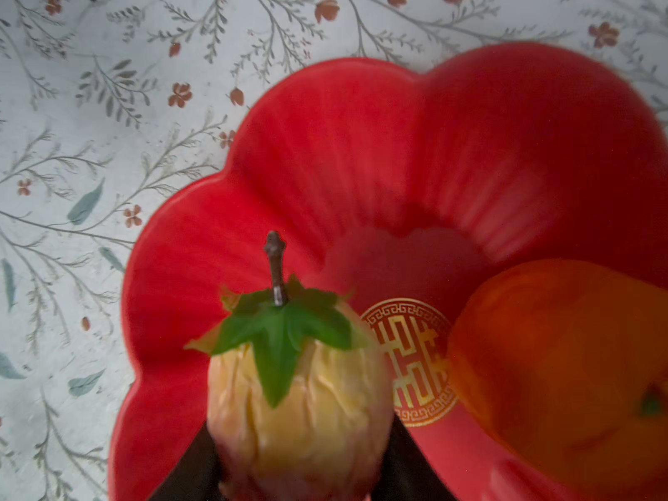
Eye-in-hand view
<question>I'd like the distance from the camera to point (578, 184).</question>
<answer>Approx. 123 mm</answer>
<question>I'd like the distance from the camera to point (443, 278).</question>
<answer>Approx. 153 mm</answer>
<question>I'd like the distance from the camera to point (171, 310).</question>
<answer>Approx. 120 mm</answer>
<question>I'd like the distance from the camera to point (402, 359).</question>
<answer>Approx. 151 mm</answer>
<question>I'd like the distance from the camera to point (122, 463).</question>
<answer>Approx. 107 mm</answer>
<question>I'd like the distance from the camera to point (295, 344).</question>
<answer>Approx. 62 mm</answer>
